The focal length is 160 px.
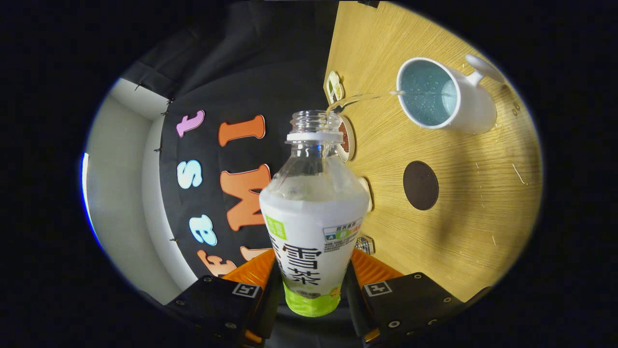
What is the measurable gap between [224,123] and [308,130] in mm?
1015

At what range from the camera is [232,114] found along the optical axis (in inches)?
32.91

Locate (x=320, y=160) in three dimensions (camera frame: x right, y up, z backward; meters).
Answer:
(0.004, 0.012, -0.083)

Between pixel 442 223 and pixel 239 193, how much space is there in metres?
0.872

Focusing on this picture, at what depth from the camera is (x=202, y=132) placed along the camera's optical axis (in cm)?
83.8

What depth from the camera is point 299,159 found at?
0.084m

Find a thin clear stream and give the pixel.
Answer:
(359, 98)

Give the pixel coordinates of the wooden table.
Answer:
[463, 203]

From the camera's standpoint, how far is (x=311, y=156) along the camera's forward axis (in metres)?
0.083

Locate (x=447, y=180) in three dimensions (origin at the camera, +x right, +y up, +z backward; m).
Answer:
(0.211, 0.000, -0.182)

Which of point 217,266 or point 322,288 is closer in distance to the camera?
point 322,288

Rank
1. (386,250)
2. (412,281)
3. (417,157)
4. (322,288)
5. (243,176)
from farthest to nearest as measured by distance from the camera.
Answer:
(243,176), (386,250), (417,157), (322,288), (412,281)

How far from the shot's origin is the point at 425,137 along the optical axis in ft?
0.705

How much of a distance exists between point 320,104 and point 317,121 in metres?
0.883

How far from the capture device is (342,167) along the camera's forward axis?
0.282ft

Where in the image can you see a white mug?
(446, 96)

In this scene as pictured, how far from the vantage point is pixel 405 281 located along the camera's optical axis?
0.063m

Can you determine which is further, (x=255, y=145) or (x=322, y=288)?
(x=255, y=145)

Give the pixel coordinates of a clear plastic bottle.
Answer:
(311, 212)

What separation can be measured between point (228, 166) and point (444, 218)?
0.960 m

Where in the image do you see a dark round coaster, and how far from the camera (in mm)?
(421, 185), 252 mm

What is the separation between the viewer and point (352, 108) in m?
0.506
